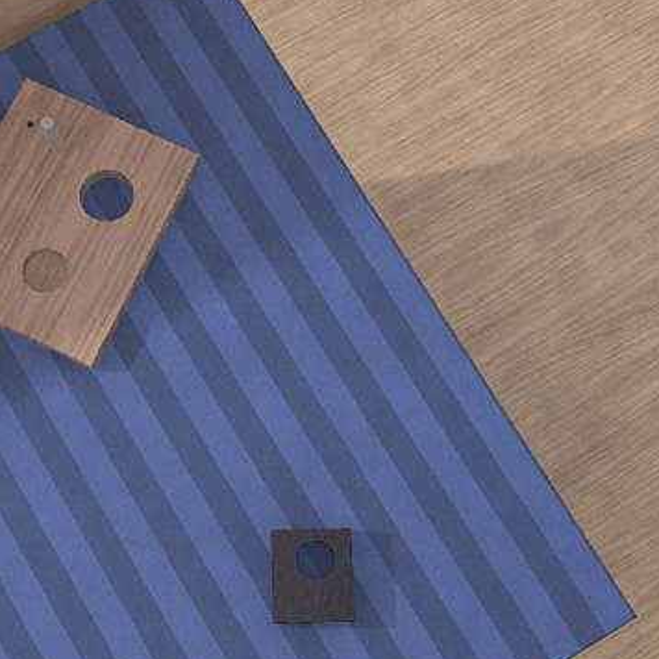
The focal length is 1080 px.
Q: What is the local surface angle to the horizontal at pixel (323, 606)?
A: 0°
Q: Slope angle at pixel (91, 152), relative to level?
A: 0°
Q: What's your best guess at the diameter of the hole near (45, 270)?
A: 0.04 m
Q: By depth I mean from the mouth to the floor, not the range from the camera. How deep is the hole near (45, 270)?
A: 0.01 m
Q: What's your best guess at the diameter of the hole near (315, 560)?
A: 0.03 m
